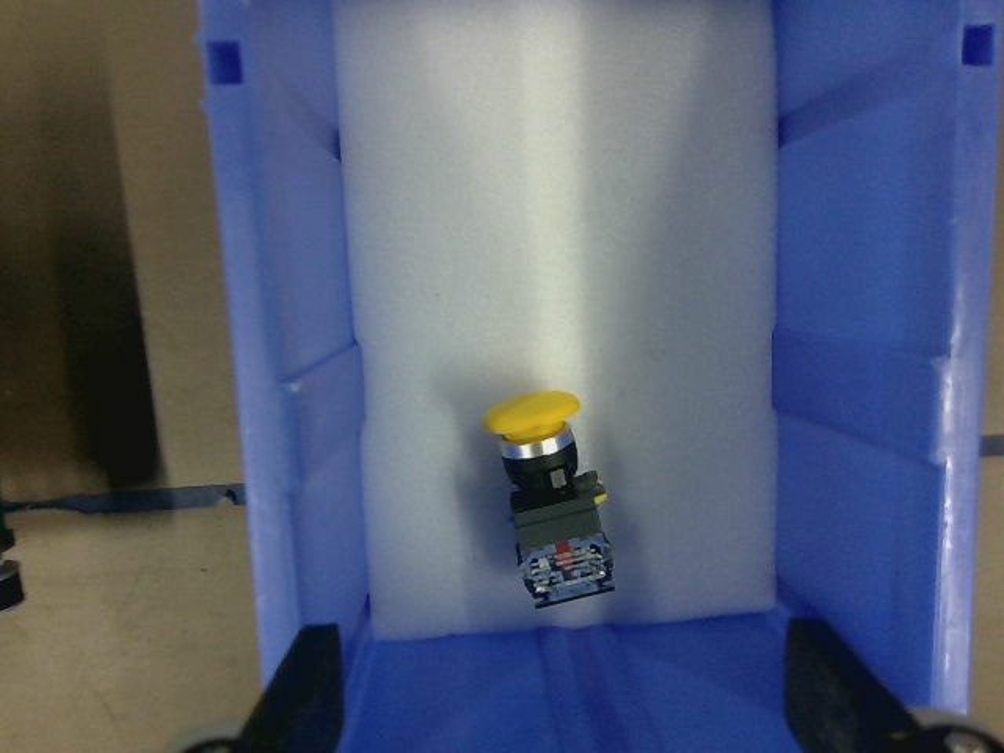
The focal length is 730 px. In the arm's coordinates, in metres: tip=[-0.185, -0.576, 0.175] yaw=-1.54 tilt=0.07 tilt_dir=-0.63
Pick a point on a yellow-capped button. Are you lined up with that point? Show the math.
Yellow-capped button: pixel (549, 494)
Going straight down, the gripper lands at: (524, 513)
Gap right in the image ≈ 0.009 m
Gap up in the image ≈ 0.007 m
Image right, in the arm's axes = (cos(yaw), sin(yaw)) = (cos(-1.54), sin(-1.54)) = (0.031, -1.000)
Image up, in the arm's axes = (-sin(yaw), cos(yaw)) = (1.000, 0.031)
Move = gap right × image right + gap up × image up = 0.009 × (0.031, -1.000) + 0.007 × (1.000, 0.031) = (0.007, -0.009) m
New position = tip + move = (-0.185, -0.576) + (0.007, -0.009) = (-0.178, -0.585) m
Distance to move = √(0.007² + (-0.009)²) = 0.011 m
Lined up (within 0.02 m)? 0.011 < 0.02, so yes
